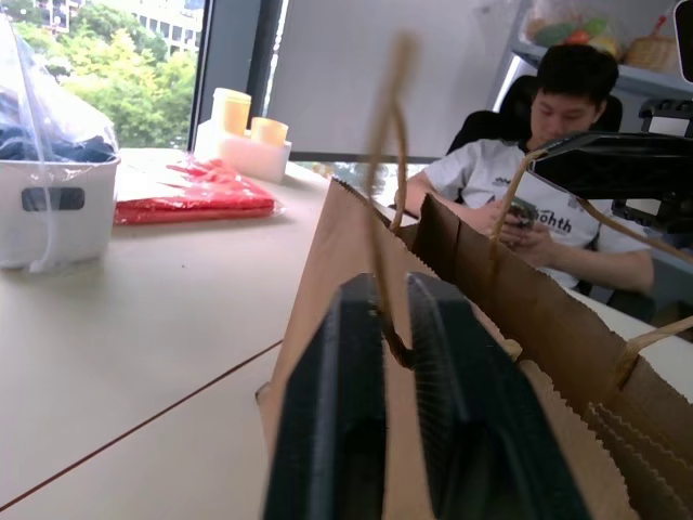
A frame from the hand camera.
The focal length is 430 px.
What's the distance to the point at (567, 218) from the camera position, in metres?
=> 1.038 m
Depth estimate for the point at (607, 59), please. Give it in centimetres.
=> 90.9 cm
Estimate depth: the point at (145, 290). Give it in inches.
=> 13.6 in
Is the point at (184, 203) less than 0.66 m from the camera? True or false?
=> True
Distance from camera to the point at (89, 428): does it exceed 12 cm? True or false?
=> True
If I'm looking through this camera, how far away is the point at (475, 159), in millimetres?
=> 1135 mm
